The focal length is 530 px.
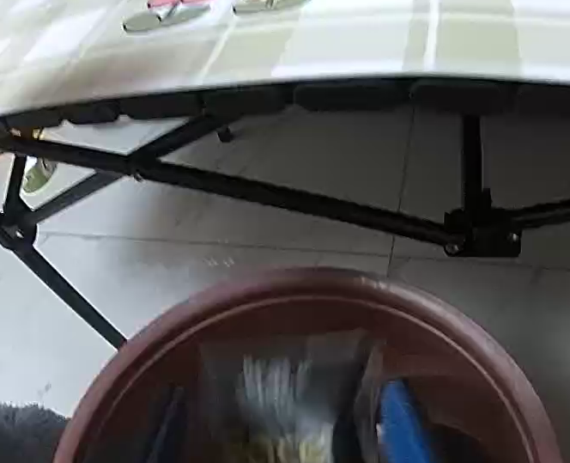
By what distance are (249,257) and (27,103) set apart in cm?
56.9

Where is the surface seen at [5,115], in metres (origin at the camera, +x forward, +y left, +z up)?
(0.182, 0.108, 0.047)

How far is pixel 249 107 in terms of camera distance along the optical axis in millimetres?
150

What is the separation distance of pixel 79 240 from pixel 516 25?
2.774ft

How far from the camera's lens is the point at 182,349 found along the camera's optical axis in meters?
0.30

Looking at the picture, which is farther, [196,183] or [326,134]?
[326,134]

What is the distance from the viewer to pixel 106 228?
0.86 meters

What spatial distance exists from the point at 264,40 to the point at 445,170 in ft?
2.07

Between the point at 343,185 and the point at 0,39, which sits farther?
the point at 343,185

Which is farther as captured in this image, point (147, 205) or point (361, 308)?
point (147, 205)

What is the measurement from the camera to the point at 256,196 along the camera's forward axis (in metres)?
0.31

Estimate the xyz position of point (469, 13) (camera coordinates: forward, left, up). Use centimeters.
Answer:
(13.8, -5.3, 6.4)

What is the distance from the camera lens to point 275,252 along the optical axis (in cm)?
73.2

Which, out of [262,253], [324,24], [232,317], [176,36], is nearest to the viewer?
[324,24]

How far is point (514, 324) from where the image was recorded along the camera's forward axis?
0.57 metres

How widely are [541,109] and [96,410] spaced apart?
0.26 meters

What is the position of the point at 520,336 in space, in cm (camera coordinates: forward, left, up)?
(56.1, -27.3, -11.8)

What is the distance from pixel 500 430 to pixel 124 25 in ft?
0.83

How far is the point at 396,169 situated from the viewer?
30.12 inches

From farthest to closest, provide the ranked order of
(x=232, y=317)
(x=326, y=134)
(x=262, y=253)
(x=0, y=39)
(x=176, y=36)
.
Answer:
(x=326, y=134)
(x=262, y=253)
(x=232, y=317)
(x=0, y=39)
(x=176, y=36)

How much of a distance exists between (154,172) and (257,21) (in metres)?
0.17

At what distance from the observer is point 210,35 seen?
0.17 meters

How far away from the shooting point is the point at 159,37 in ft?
0.58
